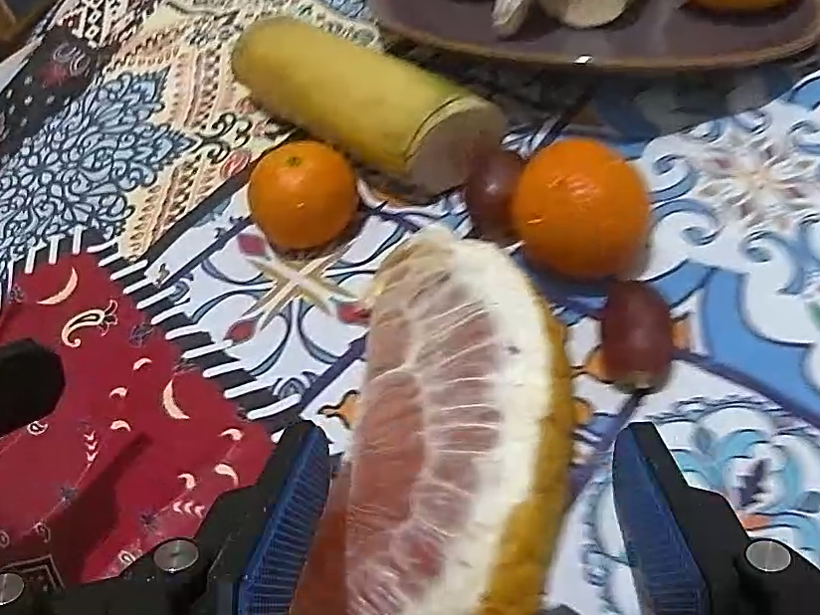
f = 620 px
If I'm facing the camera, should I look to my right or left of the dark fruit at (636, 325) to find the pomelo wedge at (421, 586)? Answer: Right.
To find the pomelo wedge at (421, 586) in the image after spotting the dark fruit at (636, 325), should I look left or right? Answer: Left.
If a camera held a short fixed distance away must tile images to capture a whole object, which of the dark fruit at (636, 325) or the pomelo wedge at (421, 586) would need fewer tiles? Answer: The dark fruit.
